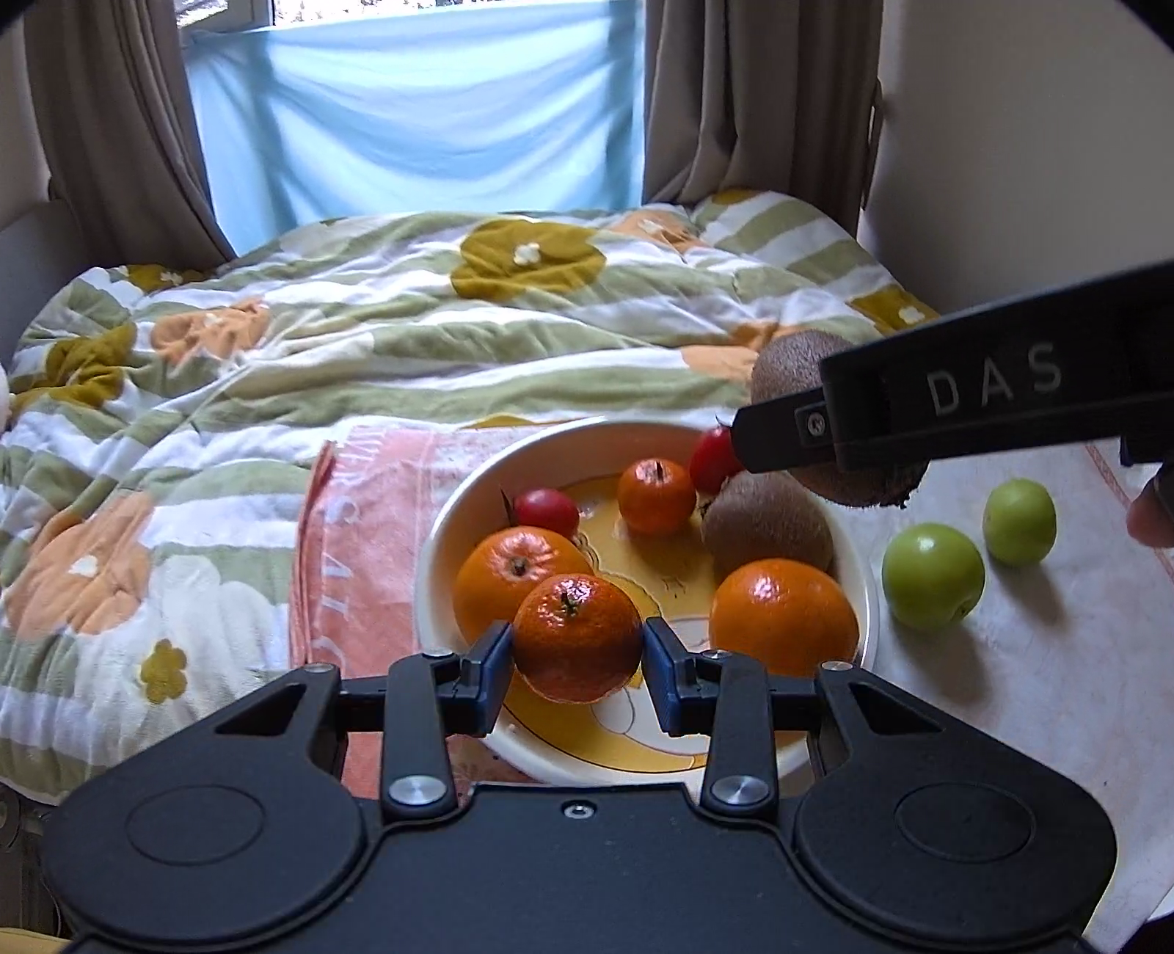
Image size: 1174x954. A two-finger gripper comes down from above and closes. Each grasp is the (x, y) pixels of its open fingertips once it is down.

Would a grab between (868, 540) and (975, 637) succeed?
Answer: Yes

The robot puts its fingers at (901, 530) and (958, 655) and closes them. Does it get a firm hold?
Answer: Yes

